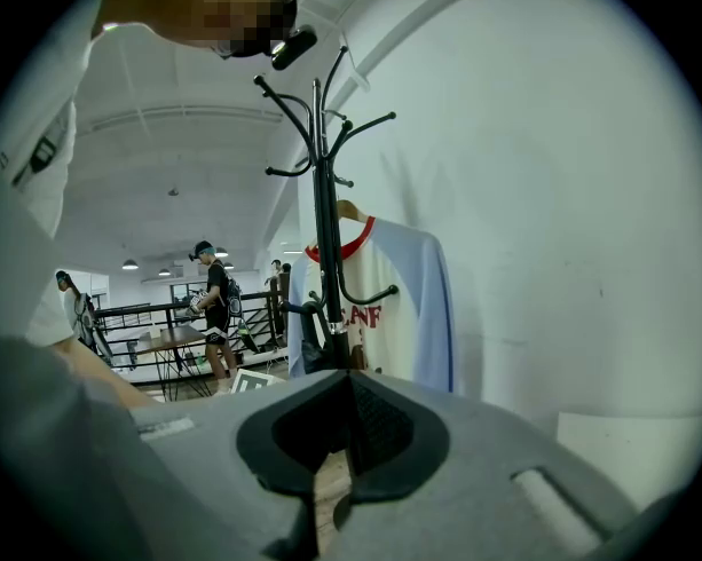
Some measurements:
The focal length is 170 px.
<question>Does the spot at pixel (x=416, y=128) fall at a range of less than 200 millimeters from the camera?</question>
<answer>No.</answer>
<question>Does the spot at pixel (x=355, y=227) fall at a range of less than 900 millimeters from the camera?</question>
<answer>Yes.</answer>
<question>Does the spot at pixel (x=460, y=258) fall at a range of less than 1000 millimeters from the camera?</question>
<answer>Yes.</answer>
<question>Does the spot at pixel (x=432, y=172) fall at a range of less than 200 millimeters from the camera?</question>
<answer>No.</answer>
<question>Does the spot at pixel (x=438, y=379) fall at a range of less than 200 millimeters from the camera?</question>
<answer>No.</answer>
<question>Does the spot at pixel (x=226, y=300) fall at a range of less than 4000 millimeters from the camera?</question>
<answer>Yes.</answer>
